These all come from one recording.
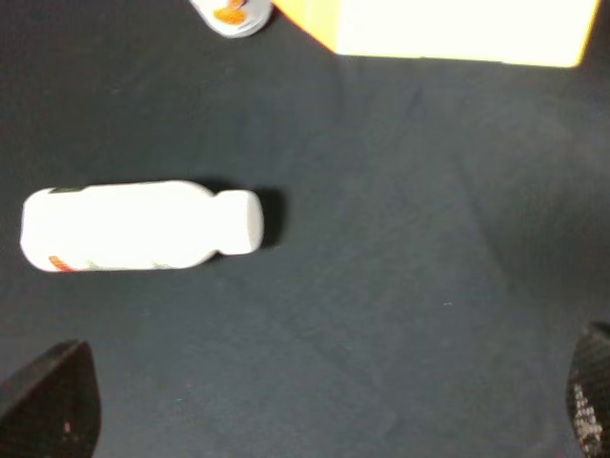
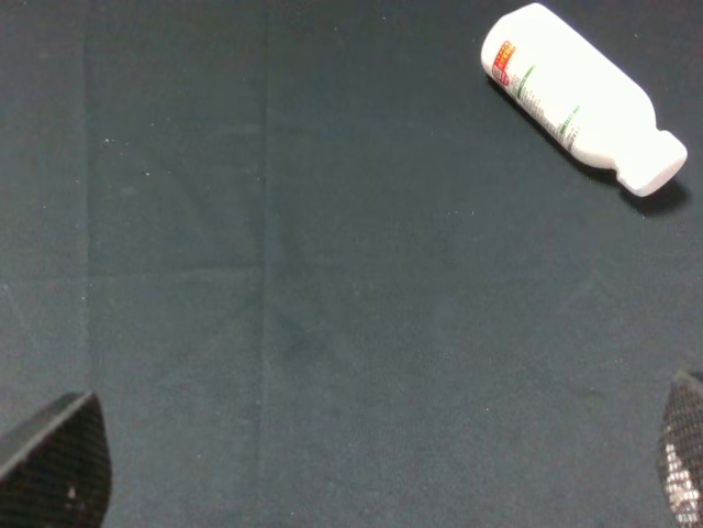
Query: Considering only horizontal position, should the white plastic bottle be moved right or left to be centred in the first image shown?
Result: right
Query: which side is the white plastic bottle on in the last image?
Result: right
